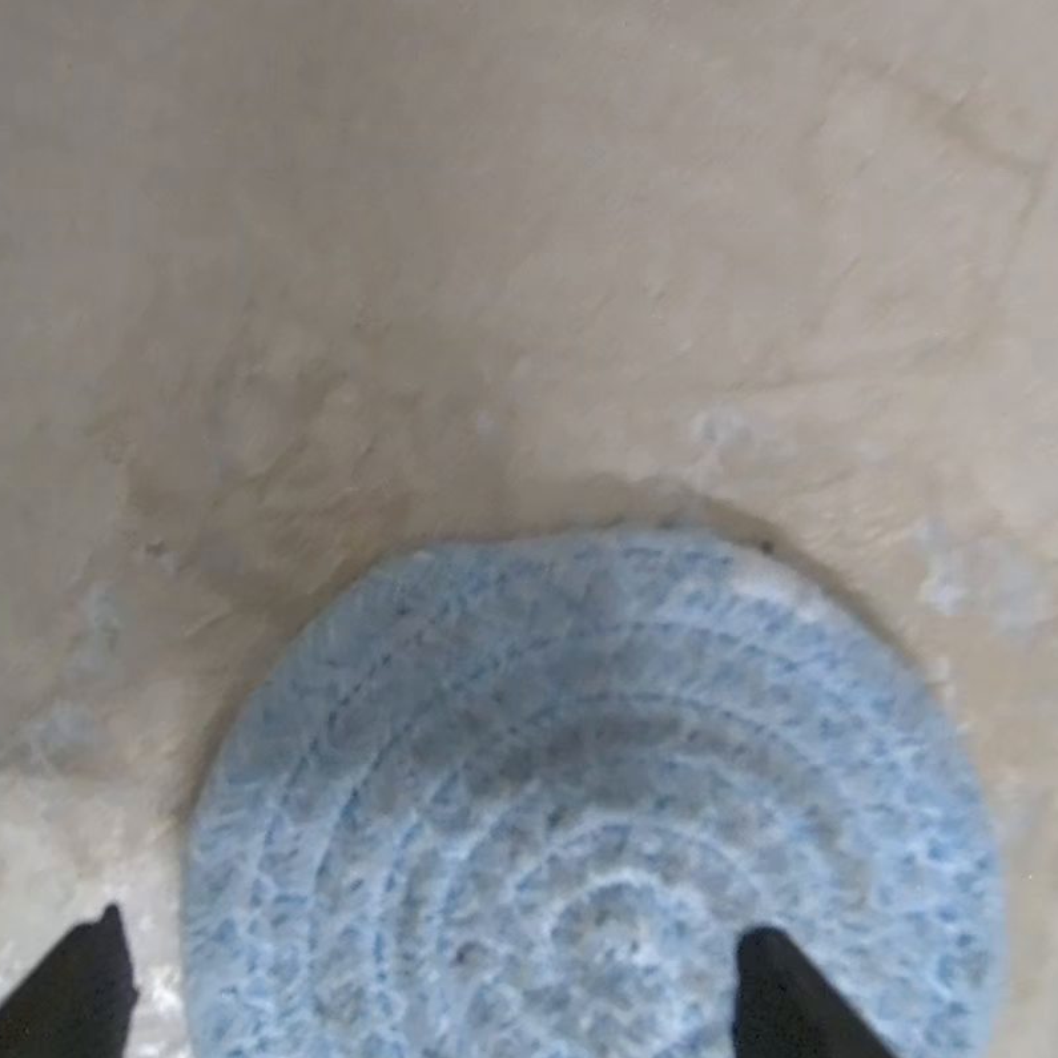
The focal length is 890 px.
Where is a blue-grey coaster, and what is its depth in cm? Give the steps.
Location: (588, 749)
Endpoints: (184, 913), (1001, 913)
Apparent size = 1001 - 184 = 817 px
Actual size ≈ 10.6 cm
Depth = focal length × actual size / apparent size = 890 × 10.6 / 817 = 11.5 cm
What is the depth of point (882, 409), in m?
0.115
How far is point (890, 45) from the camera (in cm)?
11.0
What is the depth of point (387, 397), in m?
0.111
